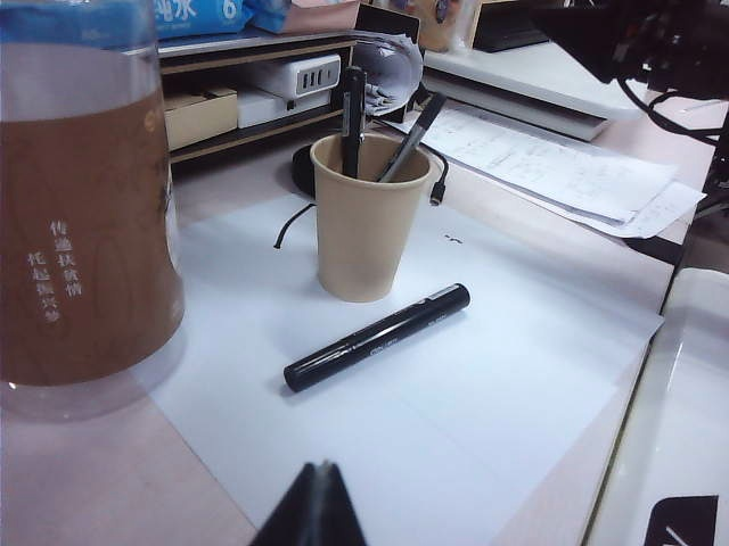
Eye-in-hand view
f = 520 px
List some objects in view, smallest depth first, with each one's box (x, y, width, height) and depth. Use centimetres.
blue wipes package: [0, 0, 155, 49]; 16.9 cm
clear plastic jar: [0, 0, 183, 386]; 20.7 cm
white paper sheet: [150, 196, 511, 350]; 26.6 cm
black marker pen: [284, 283, 186, 109]; 27.2 cm
black marker pen: [342, 66, 25, 113]; 28.4 cm
brown paper cup: [311, 134, 124, 167]; 29.9 cm
wooden desk shelf: [159, 28, 196, 136]; 38.3 cm
small cardboard box: [165, 88, 73, 63]; 40.3 cm
black cable: [372, 118, 77, 88]; 49.1 cm
white paper sheet: [501, 182, 204, 57]; 56.1 cm
white paper sheet: [424, 105, 251, 120]; 57.9 cm

